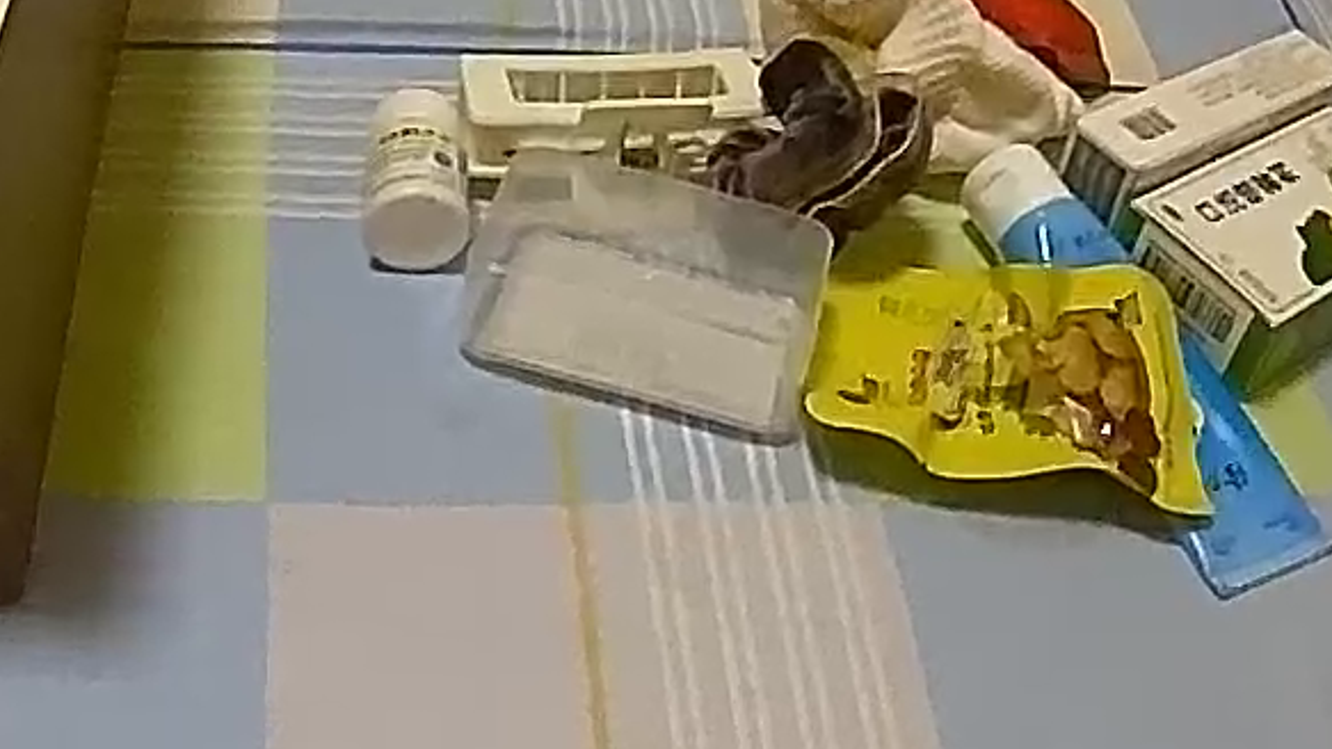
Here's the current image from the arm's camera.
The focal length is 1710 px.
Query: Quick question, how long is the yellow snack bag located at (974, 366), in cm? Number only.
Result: 9.9
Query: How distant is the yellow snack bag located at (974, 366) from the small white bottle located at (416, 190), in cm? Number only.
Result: 14.5
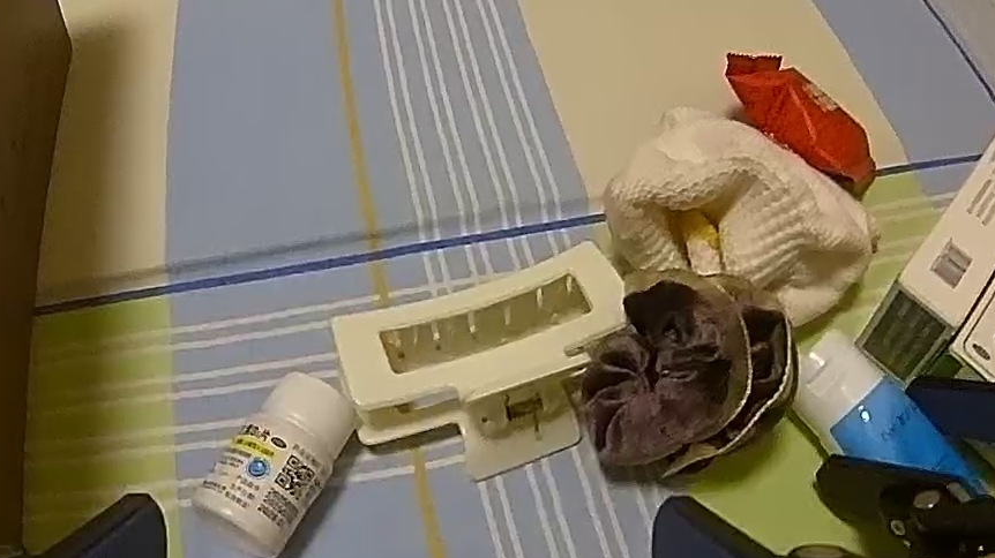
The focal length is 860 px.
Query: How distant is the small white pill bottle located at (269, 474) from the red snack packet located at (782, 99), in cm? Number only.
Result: 21.7
